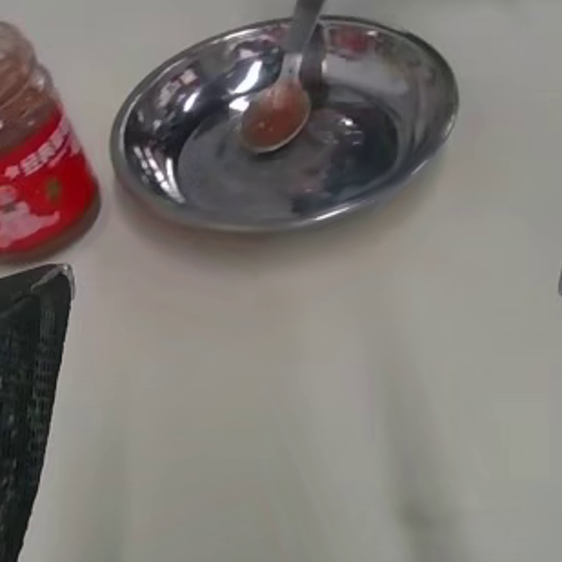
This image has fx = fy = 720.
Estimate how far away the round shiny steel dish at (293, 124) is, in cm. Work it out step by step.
Actual size ≈ 13.8 cm
Opposite edges: (112, 138), (455, 112)
Size in pixels = √((455 - 112)² + (138 - 112)²) = 344 px
Depth = focal length · actual size / size in pixels = 720 · 13.8 / 344 = 28.9 cm
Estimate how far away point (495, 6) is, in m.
0.358
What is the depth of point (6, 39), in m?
0.257
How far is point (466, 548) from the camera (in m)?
0.180
